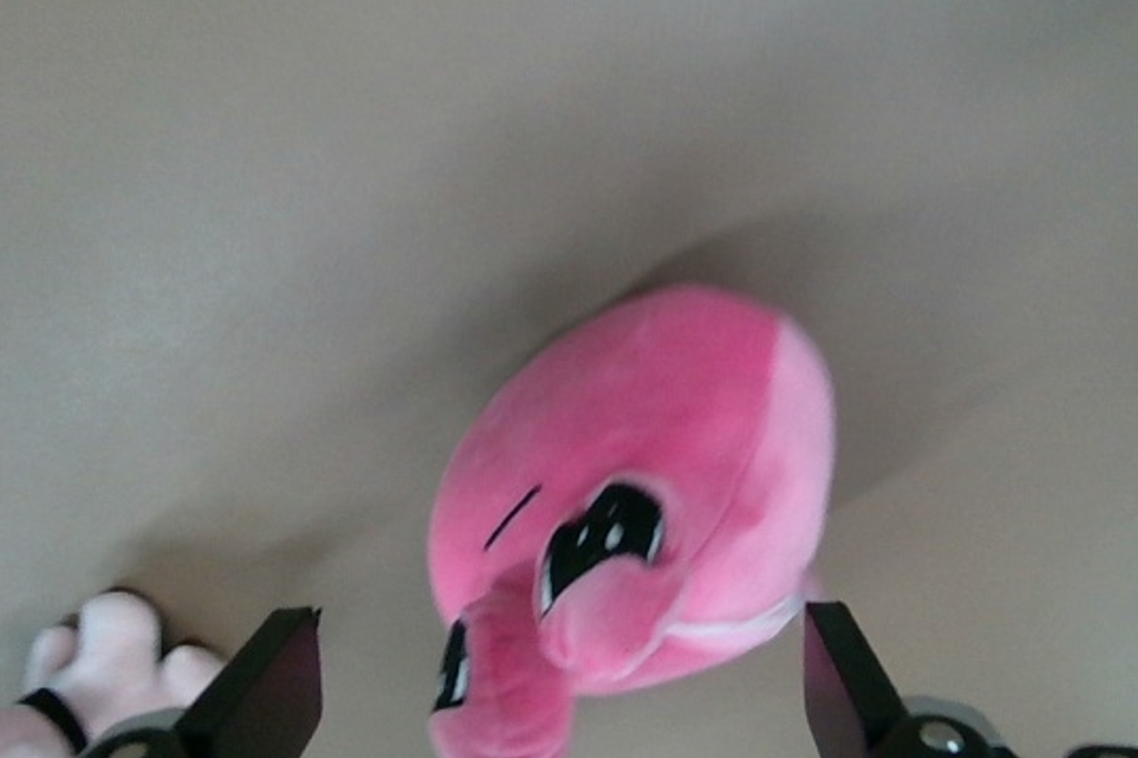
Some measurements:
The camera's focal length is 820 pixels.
width of the pink toy at (x=627, y=514) in scene (mm) = 172
lens-to-pink toy at (x=627, y=514) distance (mm) = 233
